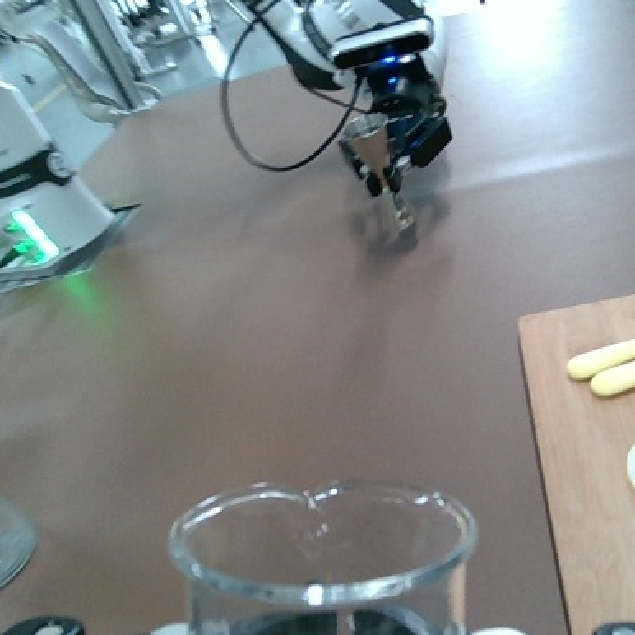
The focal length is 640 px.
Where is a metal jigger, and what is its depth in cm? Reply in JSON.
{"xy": [367, 130], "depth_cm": 66.2}
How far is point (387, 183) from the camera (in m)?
0.694
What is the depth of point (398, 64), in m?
0.671
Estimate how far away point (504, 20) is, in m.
1.231
